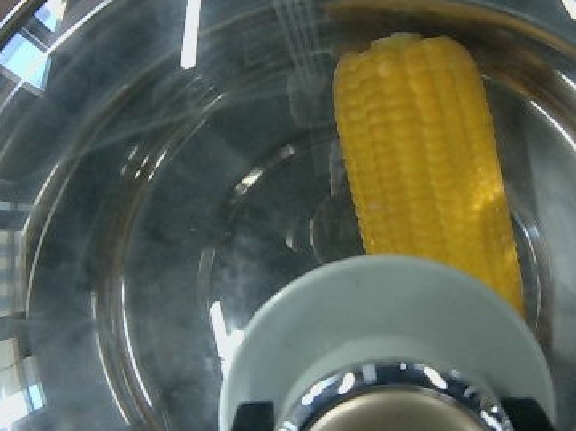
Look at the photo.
How far back from the lens is the spot at (151, 169) (cm)? Roughly is fine. Spell it out. Twenty-seven centimetres.
Could you tell me how far apart the spot at (140, 266) and the spot at (20, 265) really are (cm)? Roughly is fine. Spell it out. Five centimetres.
Which is further off, the spot at (376, 319) or the spot at (196, 225)? The spot at (196, 225).
Distance of the spot at (140, 266) from the lens (cm)? Roughly is fine. Spell it out. Twenty-eight centimetres.
Compare the depth of the spot at (214, 266) and the spot at (20, 265); which is closer to the camera? The spot at (20, 265).
